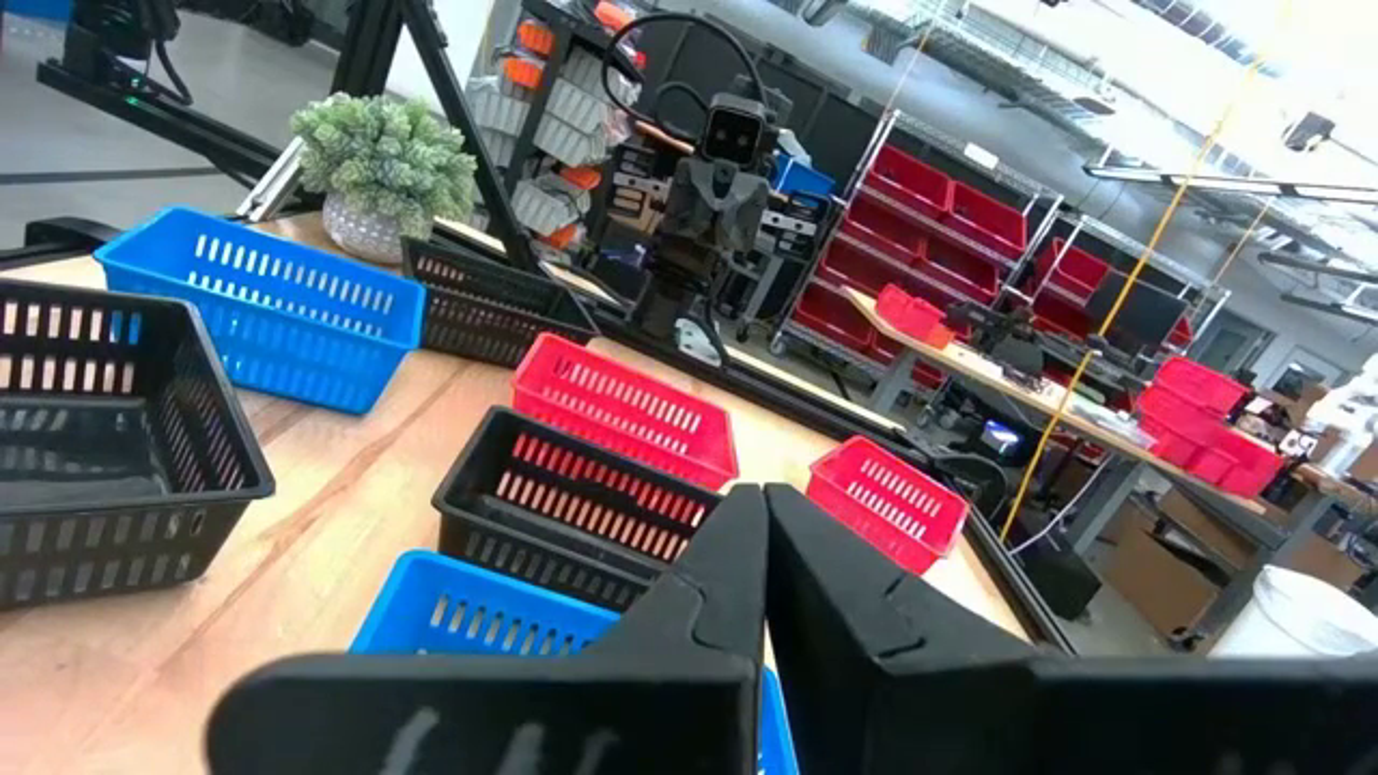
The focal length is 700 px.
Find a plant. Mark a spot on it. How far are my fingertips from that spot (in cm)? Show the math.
Where the fingertips would meet: at (766, 512), depth ≈ 10.9 cm
Plant: at (384, 158), depth ≈ 57.3 cm
Ahead = object depth - fingertip depth = 57.3 - 10.9 = 46.4 cm
Right of the fingertips ≈ -26.8 cm
Down from the fingertips ≈ -21.1 cm
Straight-line distance = √(ahead² + right² + down²) = √(46.4² + (-26.8)² + (-21.1)²) = 57.6 cm
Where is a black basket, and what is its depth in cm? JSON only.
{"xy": [136, 474], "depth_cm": 29.5}
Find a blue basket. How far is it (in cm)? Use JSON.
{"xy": [274, 280], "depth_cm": 44.8}
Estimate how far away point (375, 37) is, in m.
0.637
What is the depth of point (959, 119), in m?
4.516
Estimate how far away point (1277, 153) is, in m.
3.839
